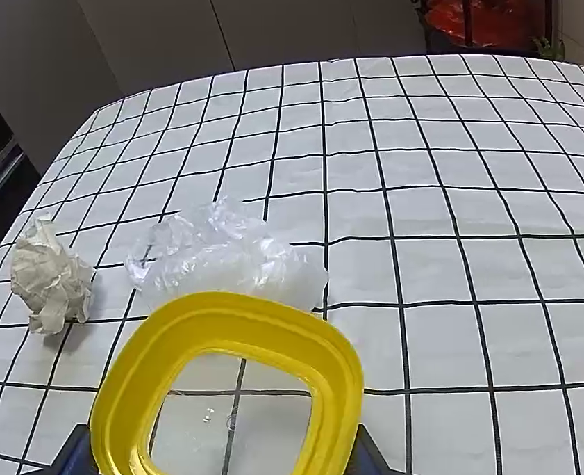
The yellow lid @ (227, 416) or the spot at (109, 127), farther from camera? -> the spot at (109, 127)
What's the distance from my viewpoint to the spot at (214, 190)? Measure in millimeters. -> approximately 308 millimeters
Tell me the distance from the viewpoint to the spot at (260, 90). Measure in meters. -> approximately 0.423 meters
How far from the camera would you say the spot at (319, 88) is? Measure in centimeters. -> approximately 40.5 centimeters
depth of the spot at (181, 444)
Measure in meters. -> approximately 0.168 meters
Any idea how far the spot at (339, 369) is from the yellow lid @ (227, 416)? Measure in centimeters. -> approximately 8.2 centimeters
